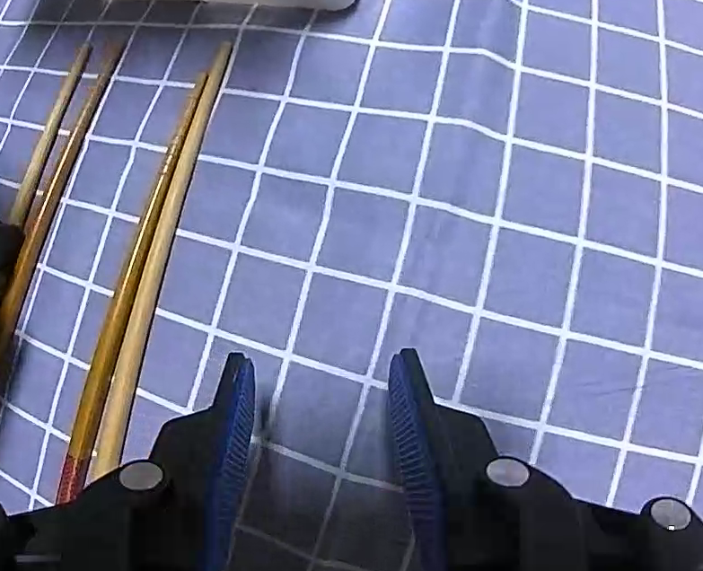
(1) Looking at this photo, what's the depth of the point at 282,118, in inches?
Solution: It's about 7.2 inches away.
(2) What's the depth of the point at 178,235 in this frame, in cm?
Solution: Around 18.0 centimeters.
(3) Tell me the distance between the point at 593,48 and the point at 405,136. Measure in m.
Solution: approx 0.076 meters
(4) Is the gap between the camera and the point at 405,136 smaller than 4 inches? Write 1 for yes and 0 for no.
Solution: 0
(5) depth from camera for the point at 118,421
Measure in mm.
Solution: Estimated at 167 millimeters.
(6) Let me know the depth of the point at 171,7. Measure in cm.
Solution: Looks like 20.5 centimeters.
